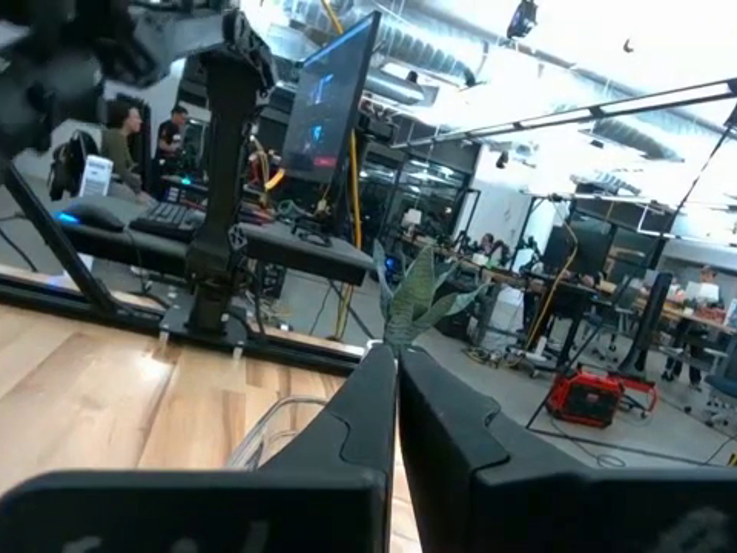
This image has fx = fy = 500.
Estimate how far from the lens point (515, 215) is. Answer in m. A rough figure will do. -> Its depth is about 5.36 m.
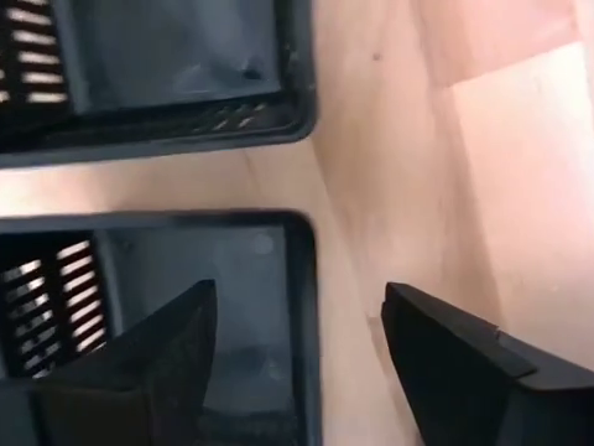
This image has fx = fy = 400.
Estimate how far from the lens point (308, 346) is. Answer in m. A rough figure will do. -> Its depth is about 0.17 m.
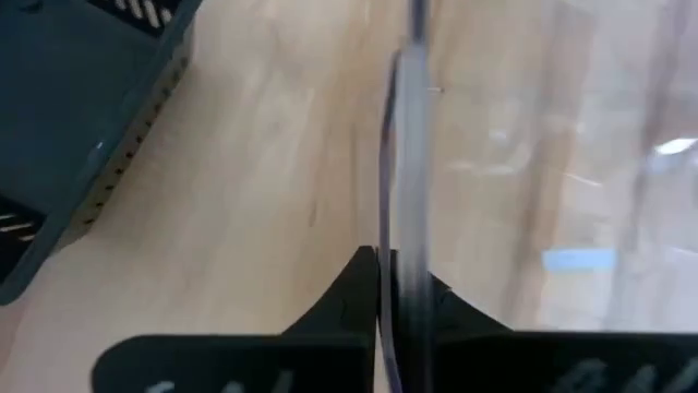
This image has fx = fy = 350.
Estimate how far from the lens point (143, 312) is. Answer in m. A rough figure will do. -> Its depth is about 0.14 m.
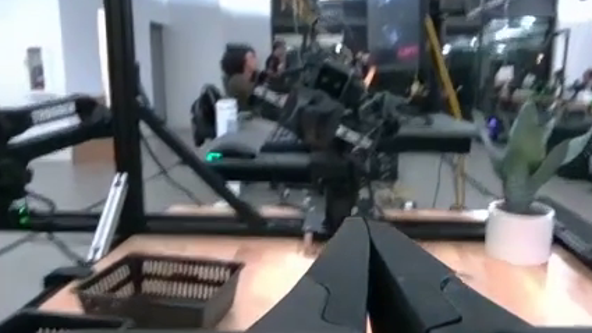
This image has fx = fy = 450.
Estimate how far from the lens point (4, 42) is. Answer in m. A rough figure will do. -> Its depth is about 4.32 m.
